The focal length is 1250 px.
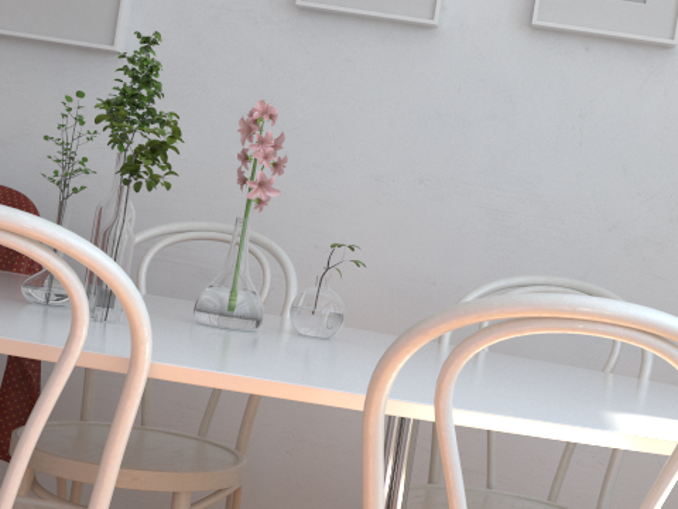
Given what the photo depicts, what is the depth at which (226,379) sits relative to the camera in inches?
53.9

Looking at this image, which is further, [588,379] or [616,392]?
[588,379]

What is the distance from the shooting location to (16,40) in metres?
2.87

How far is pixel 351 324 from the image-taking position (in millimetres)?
2756

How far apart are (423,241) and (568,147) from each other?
0.38m

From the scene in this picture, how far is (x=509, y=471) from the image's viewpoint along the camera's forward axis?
8.87ft

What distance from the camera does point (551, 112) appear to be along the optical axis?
2692mm

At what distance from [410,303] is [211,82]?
66 centimetres

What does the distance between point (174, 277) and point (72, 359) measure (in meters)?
1.51

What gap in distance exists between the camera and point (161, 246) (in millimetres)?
2488

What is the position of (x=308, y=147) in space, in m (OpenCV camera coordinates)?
(-0.07, -0.23, 2.77)

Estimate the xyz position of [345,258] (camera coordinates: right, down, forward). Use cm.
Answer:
(2, 1, 276)

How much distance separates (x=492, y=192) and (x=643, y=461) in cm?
67

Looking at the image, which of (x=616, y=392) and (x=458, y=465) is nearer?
(x=458, y=465)

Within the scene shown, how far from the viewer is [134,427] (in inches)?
94.7

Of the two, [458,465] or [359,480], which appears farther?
[359,480]

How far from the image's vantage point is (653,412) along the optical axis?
161 centimetres

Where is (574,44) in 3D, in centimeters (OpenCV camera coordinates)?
(51, -45, 269)

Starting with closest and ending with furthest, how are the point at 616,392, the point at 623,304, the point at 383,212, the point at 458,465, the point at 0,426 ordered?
the point at 623,304
the point at 458,465
the point at 616,392
the point at 0,426
the point at 383,212

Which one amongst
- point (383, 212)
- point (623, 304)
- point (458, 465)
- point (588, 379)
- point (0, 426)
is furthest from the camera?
point (383, 212)

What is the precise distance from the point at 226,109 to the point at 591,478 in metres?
1.14

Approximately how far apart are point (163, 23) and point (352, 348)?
1227 mm

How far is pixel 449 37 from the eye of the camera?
273 centimetres
